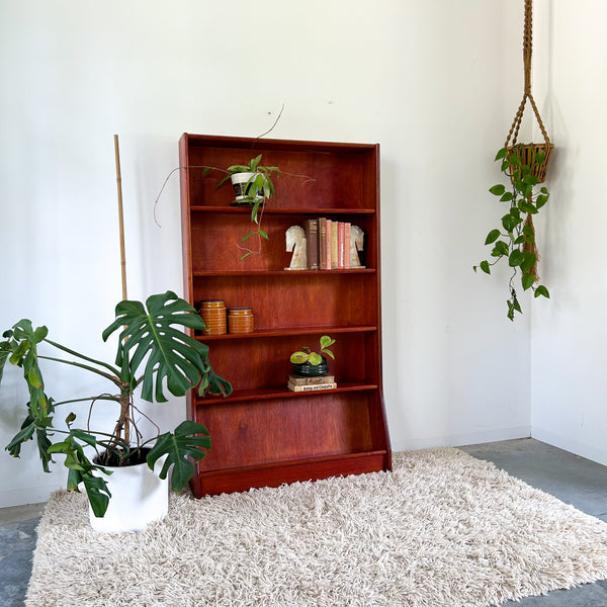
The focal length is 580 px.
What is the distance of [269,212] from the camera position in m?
3.11

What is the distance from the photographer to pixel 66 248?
2971 mm

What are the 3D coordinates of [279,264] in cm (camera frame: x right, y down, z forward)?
(-13, -22, 329)

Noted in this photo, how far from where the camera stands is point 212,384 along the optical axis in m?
2.76

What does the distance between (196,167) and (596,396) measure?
102 inches

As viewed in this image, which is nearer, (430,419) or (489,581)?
(489,581)

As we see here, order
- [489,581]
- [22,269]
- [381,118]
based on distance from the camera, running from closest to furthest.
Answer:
[489,581]
[22,269]
[381,118]

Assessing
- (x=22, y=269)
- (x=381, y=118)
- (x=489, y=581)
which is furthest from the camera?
(x=381, y=118)

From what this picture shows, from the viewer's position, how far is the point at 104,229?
303 centimetres

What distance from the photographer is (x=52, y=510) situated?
275cm

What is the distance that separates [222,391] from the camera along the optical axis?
2764 millimetres

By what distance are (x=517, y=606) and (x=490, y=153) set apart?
269 centimetres

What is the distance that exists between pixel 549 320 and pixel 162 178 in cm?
252

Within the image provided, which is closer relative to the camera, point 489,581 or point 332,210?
point 489,581

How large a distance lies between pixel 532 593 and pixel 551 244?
2.28m

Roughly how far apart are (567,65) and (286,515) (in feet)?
9.97

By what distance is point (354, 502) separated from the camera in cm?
277

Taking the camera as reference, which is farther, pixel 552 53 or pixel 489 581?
pixel 552 53

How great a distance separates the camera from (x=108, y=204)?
303 cm

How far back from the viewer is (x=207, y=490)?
290cm

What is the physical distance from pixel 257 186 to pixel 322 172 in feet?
2.04

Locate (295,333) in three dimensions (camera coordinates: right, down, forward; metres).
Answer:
(-0.04, 0.16, 3.09)

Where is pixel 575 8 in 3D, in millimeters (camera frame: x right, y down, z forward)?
(1606, -1743, 3457)
